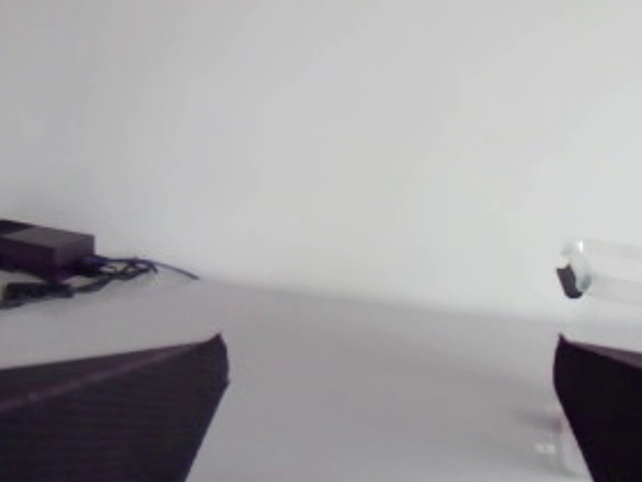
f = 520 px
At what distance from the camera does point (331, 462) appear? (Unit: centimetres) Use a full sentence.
Measured from the camera, point (331, 462) is 39.3 centimetres away.
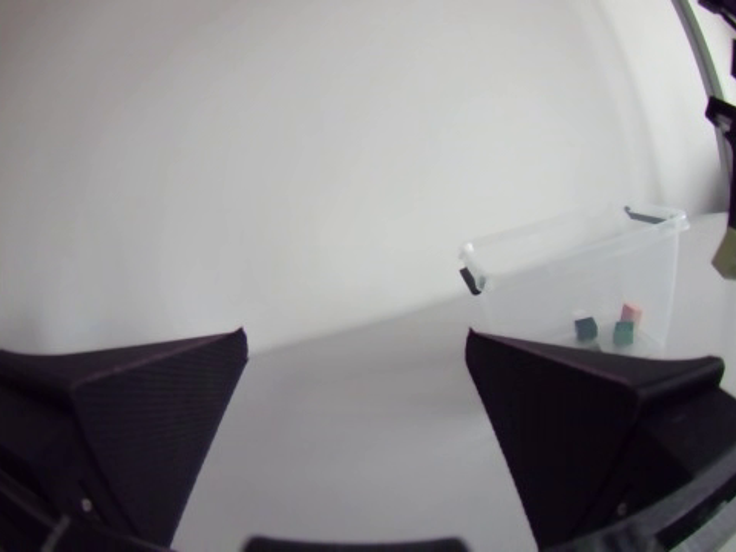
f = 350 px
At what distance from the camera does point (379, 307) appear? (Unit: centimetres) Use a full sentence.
Measured from the camera, point (379, 307) is 78.9 centimetres away.
